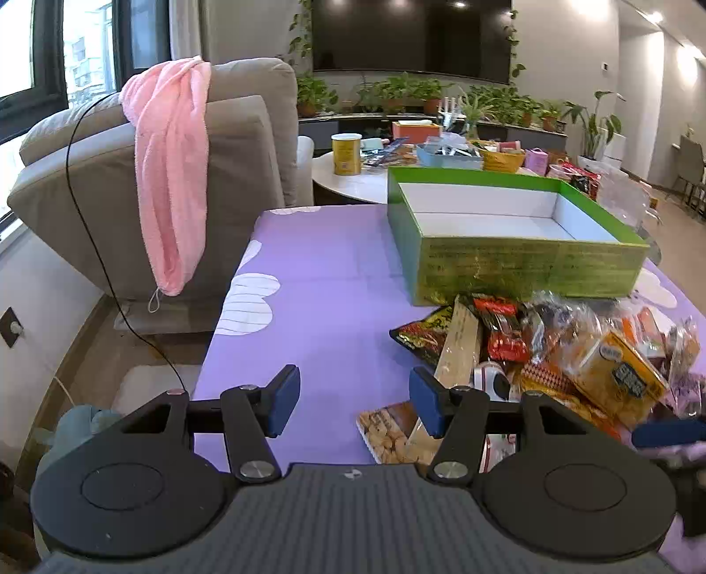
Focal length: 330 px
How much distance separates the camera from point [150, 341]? Around 940 mm.
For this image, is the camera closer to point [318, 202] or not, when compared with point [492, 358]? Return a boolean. False
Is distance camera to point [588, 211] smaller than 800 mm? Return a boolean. True
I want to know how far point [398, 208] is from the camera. Around 355 mm.
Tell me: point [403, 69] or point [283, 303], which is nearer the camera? Point [283, 303].
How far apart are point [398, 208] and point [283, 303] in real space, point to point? Around 164 mm.
